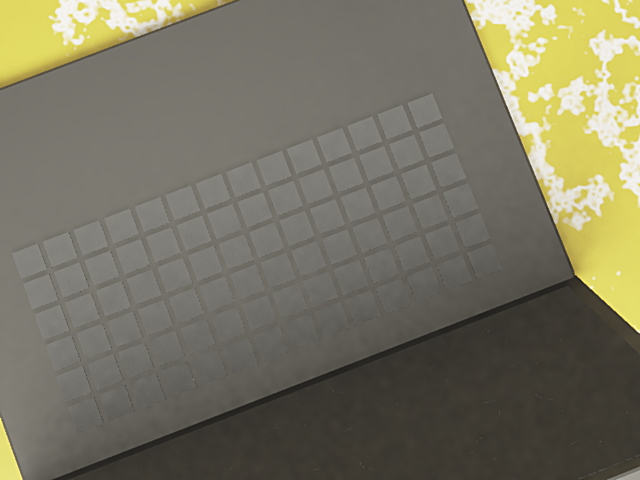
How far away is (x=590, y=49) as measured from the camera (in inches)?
30.10

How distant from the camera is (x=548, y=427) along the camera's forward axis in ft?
1.95

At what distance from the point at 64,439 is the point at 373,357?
0.18 meters

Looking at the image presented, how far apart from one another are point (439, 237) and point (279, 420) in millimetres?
143

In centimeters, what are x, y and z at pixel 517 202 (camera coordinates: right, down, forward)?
(11.6, -2.2, 74.3)

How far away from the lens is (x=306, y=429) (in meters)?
0.68

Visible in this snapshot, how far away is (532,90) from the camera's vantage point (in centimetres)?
76.2

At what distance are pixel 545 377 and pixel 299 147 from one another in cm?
20.6

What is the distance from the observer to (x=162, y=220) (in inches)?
29.16

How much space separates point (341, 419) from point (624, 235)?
8.33 inches

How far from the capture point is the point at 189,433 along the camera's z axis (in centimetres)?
72.0

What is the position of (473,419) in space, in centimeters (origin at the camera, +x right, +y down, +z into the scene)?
(7.5, 8.8, 62.4)

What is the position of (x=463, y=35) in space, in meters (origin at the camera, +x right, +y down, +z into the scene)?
(0.085, -0.121, 0.753)

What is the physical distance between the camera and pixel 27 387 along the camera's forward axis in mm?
732

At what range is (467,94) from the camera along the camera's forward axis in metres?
0.75

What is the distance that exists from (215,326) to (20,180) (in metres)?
0.14

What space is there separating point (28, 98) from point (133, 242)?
0.349 ft

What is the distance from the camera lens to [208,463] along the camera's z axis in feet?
2.22
